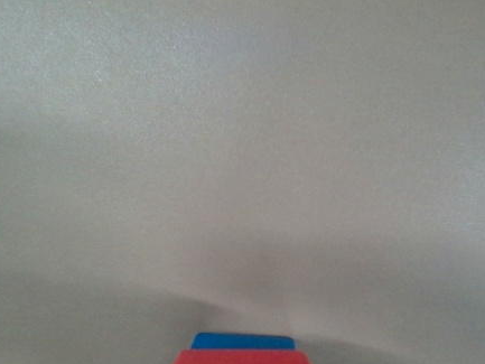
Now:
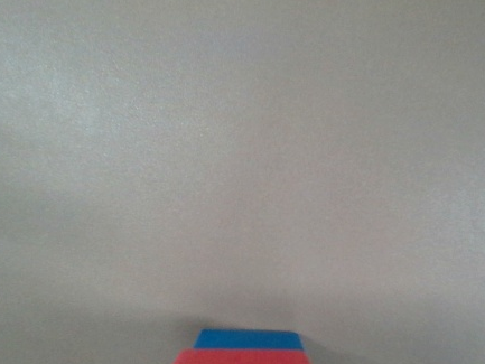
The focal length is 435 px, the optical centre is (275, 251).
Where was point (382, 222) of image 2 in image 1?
[384, 228]
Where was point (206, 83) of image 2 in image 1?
[203, 79]
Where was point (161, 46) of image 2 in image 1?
[155, 37]
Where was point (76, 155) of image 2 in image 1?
[68, 154]
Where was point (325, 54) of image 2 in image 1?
[330, 47]
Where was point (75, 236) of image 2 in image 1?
[70, 238]
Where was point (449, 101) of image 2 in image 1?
[463, 100]
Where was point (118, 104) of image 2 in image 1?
[110, 101]
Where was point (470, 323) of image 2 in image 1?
[470, 330]
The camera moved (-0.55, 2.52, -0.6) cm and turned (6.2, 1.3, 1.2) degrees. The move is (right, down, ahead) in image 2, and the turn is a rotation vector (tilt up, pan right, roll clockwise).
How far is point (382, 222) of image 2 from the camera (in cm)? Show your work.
In image 1: (384, 228)
Lens distortion: small
With the camera's turn undone = (384, 228) rotated by (-6.2, -1.3, -1.2) degrees = (374, 273)
Disparity in y = 273 - 222 = 51 px
Pixels from centre = 273 - 251 = 22 px
Depth = (focal length * move down - pixels from centre * move ahead) / disparity = (435 * 2.52 - 22 * (-0.6)) / 51 = (1096.2 - (-13.2)) / 51 = 1109.4 / 51 = 21.8 cm
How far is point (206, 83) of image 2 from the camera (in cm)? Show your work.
In image 1: (203, 79)
Lens distortion: small
With the camera's turn undone = (203, 79) rotated by (-6.2, -1.3, -1.2) degrees = (193, 132)
Disparity in y = 132 - 83 = 49 px
Pixels from centre = 132 - 251 = -119 px
Depth = (focal length * move down - pixels from centre * move ahead) / disparity = (435 * 2.52 - (-119) * (-0.6)) / 49 = (1096.2 - 71.4) / 49 = 1024.8 / 49 = 20.9 cm
